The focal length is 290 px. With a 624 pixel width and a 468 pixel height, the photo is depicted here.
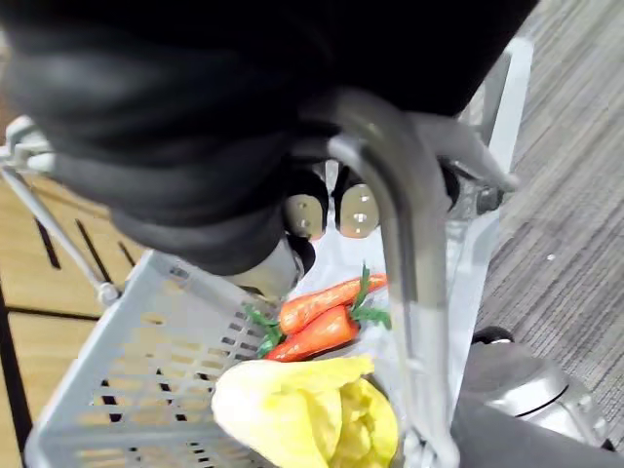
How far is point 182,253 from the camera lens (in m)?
0.071

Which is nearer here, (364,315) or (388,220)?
(388,220)

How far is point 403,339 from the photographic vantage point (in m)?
0.084

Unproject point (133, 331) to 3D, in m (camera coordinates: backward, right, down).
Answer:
(-0.266, -0.155, 0.077)

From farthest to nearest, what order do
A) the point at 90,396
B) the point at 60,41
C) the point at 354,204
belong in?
the point at 90,396, the point at 354,204, the point at 60,41

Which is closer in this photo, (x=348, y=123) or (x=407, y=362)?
(x=348, y=123)

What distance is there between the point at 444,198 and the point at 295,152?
1.31 inches

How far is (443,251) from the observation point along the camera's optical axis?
6.8 centimetres

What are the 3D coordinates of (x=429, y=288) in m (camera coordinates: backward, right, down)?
(-0.072, 0.030, 0.010)

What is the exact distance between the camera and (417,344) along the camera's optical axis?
8.2cm

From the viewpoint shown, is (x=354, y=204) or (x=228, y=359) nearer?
(x=354, y=204)

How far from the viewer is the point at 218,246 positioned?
0.231 feet

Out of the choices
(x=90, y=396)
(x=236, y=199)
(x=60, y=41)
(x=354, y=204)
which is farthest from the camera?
(x=90, y=396)

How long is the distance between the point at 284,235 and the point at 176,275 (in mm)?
230

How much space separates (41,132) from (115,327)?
25.4 cm

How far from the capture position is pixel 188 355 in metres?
0.299

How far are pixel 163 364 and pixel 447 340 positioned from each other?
280mm

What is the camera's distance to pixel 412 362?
87mm

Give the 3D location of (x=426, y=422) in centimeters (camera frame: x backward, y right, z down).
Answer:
(-10.5, 4.4, 6.3)

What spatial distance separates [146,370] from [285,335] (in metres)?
0.145

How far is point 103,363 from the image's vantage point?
0.252 m

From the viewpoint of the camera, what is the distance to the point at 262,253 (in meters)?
0.081

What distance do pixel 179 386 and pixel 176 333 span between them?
54 millimetres
